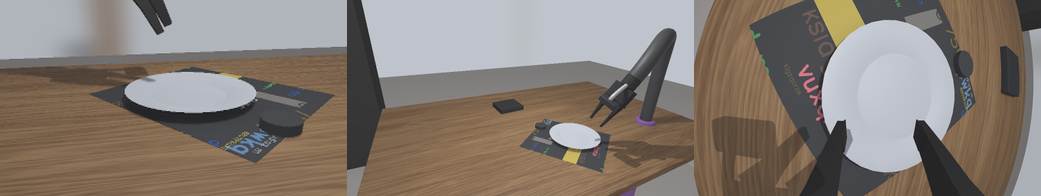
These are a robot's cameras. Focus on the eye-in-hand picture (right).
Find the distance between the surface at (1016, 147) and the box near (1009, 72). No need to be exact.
384 millimetres

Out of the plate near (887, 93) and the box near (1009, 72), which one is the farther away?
the box

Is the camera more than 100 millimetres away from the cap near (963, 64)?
yes

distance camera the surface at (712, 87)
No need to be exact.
148 millimetres

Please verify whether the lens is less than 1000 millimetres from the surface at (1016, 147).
yes

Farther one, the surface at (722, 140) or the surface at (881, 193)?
the surface at (881, 193)

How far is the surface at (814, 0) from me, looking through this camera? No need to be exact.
193 millimetres

